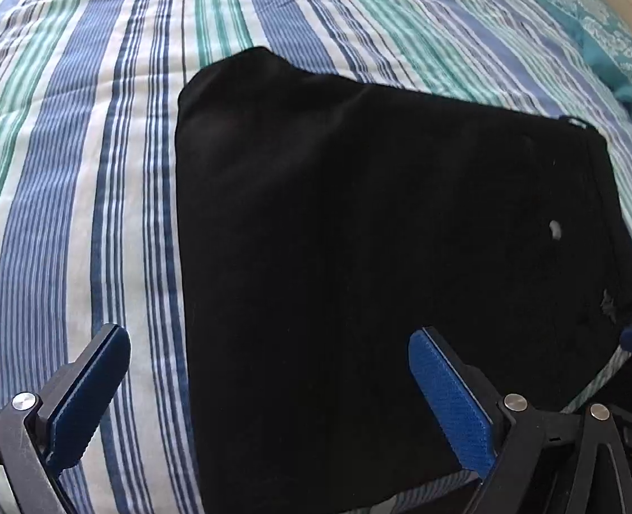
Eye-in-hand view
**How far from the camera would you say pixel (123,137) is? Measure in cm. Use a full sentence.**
In camera coordinates, pixel (123,137) has a depth of 19 centimeters.

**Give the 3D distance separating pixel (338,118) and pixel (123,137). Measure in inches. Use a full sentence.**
The estimated distance from pixel (123,137) to pixel (338,118) is 6 inches.

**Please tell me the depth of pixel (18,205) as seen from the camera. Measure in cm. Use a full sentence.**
Measured from the camera, pixel (18,205) is 16 centimeters away.

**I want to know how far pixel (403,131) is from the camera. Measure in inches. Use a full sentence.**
The distance from the camera to pixel (403,131) is 7 inches.

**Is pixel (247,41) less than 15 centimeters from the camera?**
No.

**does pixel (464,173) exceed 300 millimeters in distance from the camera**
No.

